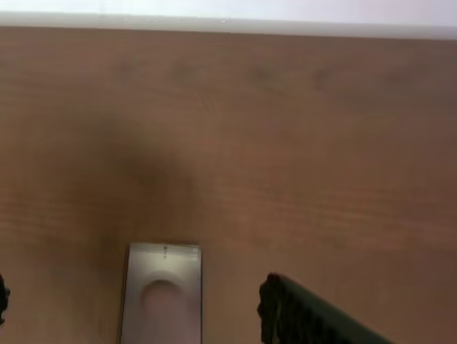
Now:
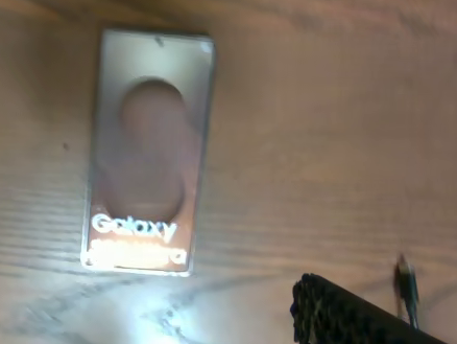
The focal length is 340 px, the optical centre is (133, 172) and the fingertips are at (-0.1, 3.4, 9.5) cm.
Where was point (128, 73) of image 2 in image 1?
[146, 274]
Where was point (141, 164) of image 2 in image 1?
out of view
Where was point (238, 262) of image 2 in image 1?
out of view
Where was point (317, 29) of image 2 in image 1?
[267, 246]
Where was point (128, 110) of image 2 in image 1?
[146, 301]
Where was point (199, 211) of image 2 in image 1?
out of view
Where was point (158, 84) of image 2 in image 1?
[165, 284]
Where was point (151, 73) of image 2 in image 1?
[161, 276]
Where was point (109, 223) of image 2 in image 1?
out of view
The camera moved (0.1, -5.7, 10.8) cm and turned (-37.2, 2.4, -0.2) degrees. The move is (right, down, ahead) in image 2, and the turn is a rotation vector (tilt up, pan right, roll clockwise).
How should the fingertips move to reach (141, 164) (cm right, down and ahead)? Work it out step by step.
Same point in image 1: out of view, so can't triangulate
Estimated depth: about 23.5 cm
Right of the camera = (x - centre x) * depth / focal length = (141 - 133) * 23.5 / 340 = 0.6 cm
Down from the camera = (y - centre y) * depth / focal length = (164 - 172) * 23.5 / 340 = -0.6 cm
Offset = (right, down, depth) - fingertips = (0.6, -0.6, 23.5) - (-0.1, 3.4, 9.5) = (0.7, -4.0, 14.0) cm
Would the fingertips close on that exact spot? no
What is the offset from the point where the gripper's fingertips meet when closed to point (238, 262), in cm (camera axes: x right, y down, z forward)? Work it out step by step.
Same point in image 1: out of view, so can't triangulate
Estimated depth: about 25.5 cm
Right of the camera = (x - centre x) * depth / focal length = (238 - 133) * 25.5 / 340 = 7.9 cm
Down from the camera = (y - centre y) * depth / focal length = (262 - 172) * 25.5 / 340 = 6.8 cm
Offset = (right, down, depth) - fingertips = (7.9, 6.8, 25.5) - (-0.1, 3.4, 9.5) = (8.0, 3.4, 16.0) cm
Would the fingertips close on that exact spot? no
